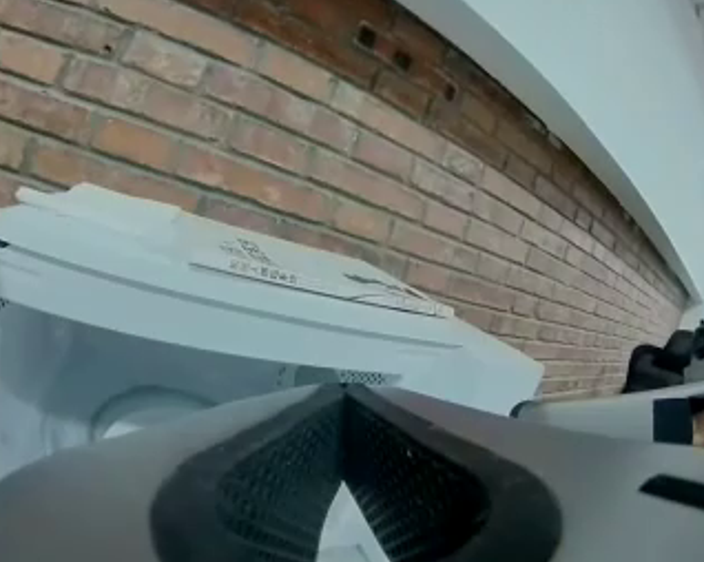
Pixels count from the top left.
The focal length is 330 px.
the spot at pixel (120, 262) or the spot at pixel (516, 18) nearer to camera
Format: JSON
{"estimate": "spot at pixel (120, 262)"}

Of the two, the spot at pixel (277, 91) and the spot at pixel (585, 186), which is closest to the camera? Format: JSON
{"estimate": "spot at pixel (277, 91)"}

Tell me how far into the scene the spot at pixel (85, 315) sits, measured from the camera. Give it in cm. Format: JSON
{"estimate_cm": 14.8}

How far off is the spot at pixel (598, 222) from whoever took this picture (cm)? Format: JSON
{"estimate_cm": 93.9}

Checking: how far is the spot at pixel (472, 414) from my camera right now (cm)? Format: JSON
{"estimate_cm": 9.0}

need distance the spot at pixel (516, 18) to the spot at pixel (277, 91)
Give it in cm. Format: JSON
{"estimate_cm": 39.7}

